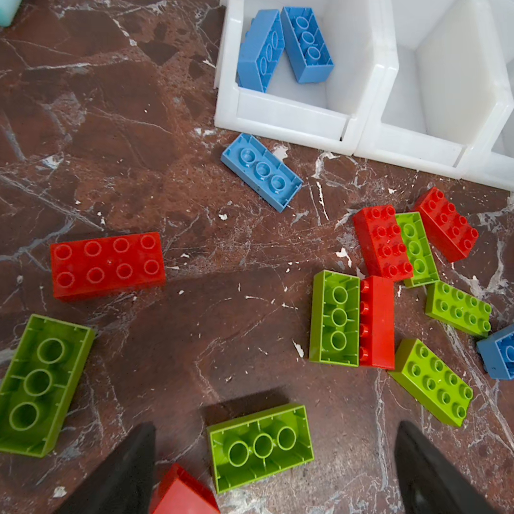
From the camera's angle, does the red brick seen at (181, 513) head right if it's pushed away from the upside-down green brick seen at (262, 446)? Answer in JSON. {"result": "no"}
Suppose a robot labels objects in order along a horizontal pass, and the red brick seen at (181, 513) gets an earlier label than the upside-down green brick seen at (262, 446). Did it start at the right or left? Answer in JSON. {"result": "left"}
